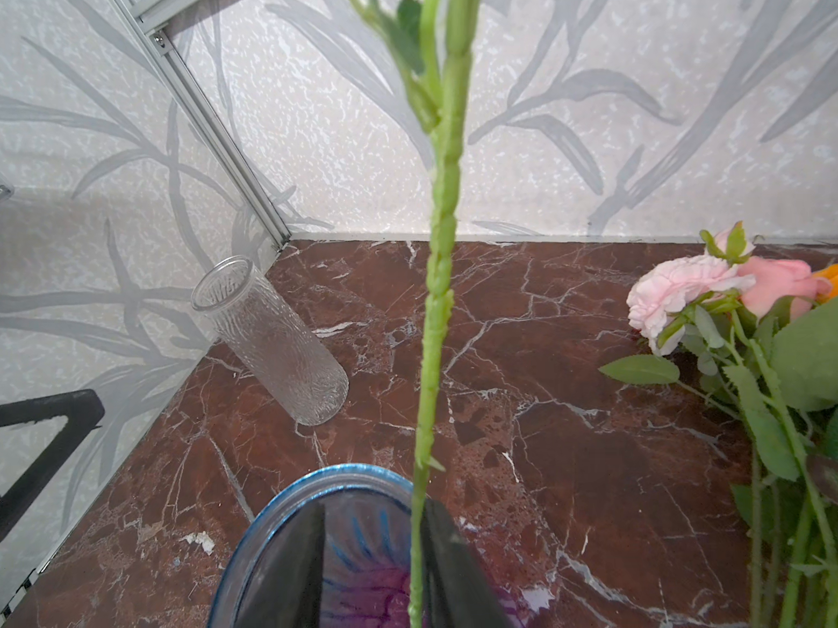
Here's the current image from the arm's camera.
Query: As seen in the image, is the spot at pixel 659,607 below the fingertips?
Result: yes
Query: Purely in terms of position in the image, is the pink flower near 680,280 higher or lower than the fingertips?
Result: higher
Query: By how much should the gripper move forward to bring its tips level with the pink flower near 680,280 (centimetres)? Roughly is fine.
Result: 19
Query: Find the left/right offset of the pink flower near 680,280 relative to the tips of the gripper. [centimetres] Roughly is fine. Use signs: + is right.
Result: +24
